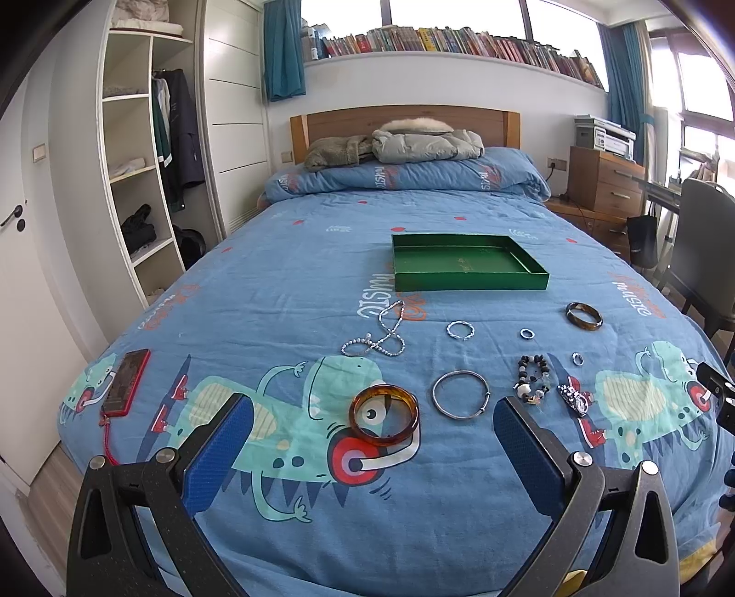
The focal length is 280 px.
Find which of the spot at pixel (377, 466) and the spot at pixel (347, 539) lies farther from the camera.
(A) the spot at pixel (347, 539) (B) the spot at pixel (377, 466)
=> B
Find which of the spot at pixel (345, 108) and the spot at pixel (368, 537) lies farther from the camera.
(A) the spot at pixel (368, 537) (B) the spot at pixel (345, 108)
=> B
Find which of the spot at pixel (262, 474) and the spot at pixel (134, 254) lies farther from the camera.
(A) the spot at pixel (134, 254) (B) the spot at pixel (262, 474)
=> A
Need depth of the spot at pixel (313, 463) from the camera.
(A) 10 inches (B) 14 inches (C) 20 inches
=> A
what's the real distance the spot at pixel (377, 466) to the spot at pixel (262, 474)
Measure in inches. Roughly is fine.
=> 5 inches
